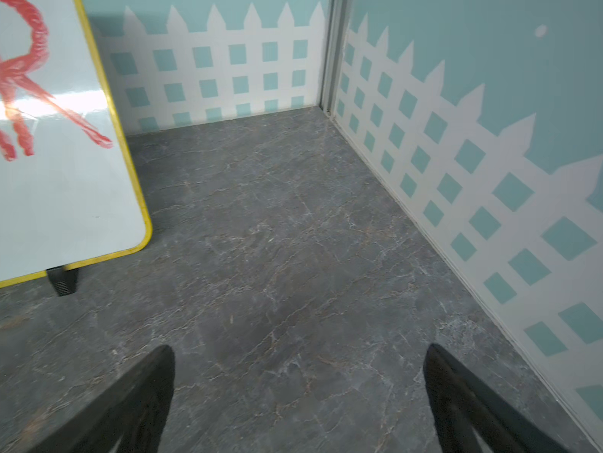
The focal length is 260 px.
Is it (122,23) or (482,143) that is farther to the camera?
(122,23)

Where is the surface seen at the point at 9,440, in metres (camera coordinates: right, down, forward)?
(-0.226, 0.155, 0.200)

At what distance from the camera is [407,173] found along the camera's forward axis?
421 mm

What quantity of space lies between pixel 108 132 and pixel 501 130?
15.96 inches

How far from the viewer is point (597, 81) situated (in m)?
0.199

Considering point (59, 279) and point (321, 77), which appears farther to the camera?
point (321, 77)

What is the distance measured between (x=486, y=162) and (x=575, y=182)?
81mm

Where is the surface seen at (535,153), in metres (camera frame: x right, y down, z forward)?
(0.228, -0.066, 0.249)

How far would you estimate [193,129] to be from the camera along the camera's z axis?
1.505 feet

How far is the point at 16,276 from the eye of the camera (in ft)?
0.830

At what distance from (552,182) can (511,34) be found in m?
0.137

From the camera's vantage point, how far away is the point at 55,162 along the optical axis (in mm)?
241

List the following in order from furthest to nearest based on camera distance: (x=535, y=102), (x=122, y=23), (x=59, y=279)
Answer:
1. (x=122, y=23)
2. (x=59, y=279)
3. (x=535, y=102)

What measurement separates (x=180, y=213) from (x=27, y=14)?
214mm

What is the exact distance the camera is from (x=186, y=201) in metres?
0.358

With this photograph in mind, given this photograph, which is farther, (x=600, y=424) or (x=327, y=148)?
(x=327, y=148)

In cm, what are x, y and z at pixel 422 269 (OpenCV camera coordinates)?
(14.9, 4.9, 31.9)

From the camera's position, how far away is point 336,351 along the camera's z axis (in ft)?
0.839

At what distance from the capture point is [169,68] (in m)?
0.428

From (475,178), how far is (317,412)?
0.978 ft

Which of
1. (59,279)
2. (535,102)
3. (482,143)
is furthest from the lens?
(482,143)

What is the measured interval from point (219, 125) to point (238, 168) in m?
0.122

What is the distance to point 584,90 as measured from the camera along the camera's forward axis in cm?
20.6
